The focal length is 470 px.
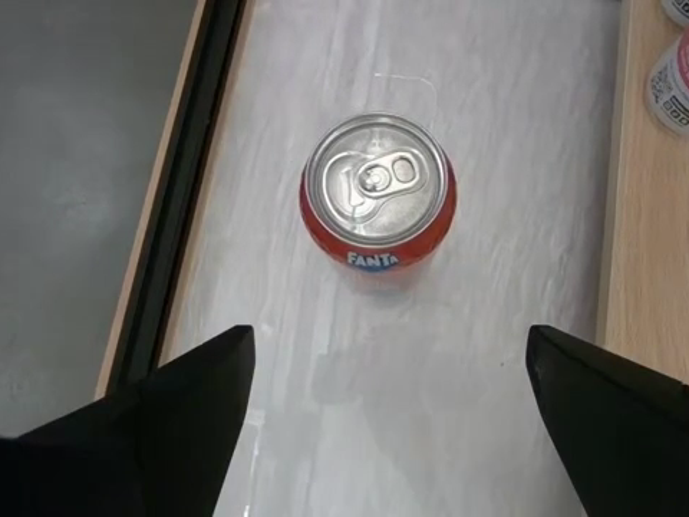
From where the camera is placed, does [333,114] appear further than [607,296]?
Yes

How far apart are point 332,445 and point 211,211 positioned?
169 mm

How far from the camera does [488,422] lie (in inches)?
10.64

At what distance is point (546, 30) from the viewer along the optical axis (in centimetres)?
31.4

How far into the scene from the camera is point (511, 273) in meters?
0.29

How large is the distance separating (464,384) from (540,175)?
139 mm

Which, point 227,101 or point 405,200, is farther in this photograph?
point 227,101

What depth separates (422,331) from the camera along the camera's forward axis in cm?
28.4

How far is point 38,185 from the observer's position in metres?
1.31

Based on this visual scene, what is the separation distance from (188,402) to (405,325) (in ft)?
0.73

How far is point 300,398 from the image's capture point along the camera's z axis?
283mm

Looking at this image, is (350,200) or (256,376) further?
(256,376)

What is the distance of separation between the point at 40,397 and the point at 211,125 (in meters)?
1.21

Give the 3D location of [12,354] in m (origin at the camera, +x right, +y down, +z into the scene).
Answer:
(-0.887, 0.255, 1.223)

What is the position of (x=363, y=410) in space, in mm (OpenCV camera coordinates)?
(12, 91, 278)

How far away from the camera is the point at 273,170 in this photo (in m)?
0.31

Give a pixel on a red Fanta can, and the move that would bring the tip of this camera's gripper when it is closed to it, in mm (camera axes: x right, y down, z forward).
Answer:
(376, 194), offset (2, -44, 66)

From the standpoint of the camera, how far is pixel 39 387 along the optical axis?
120.3cm
